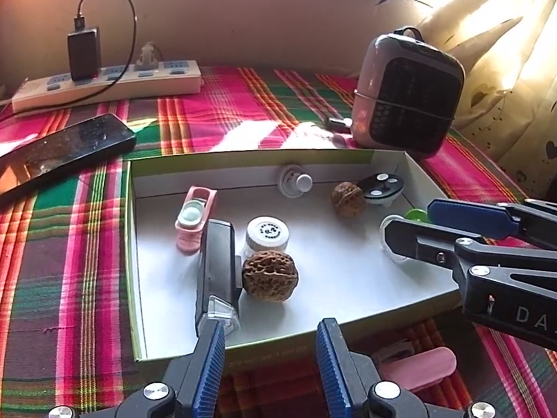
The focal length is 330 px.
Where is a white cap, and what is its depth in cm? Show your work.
Pixel: (267, 235)
Edges: (245, 235), (289, 233)
Size in pixels = sqrt((289 - 245)^2 + (235 - 233)^2) = 44 px
True size ≈ 2.8 cm
Depth = focal length * true size / size in pixels = 330 * 2.8 / 44 = 21.0 cm
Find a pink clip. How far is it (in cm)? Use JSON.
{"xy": [195, 216], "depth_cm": 19.6}
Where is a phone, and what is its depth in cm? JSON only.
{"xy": [55, 158], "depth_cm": 23.7}
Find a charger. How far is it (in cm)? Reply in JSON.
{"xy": [83, 54], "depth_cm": 30.5}
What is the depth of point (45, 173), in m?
0.22
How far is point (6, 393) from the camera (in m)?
0.12
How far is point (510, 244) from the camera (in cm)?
28.1
